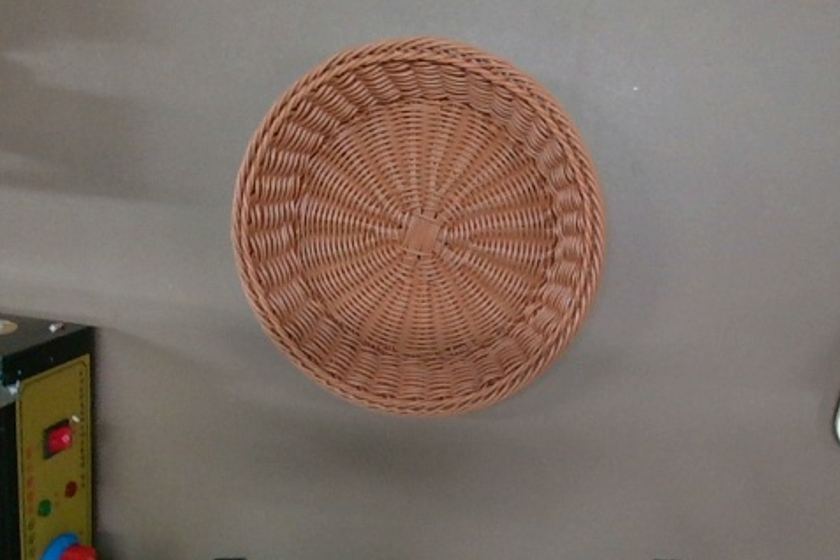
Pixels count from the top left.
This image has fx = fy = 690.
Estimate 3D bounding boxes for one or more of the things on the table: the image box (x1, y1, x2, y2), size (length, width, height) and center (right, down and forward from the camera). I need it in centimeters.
- round wicker basket: [232, 39, 604, 416], [28.2, 28.2, 5.5], [0.1, -3.6, 57.2] cm

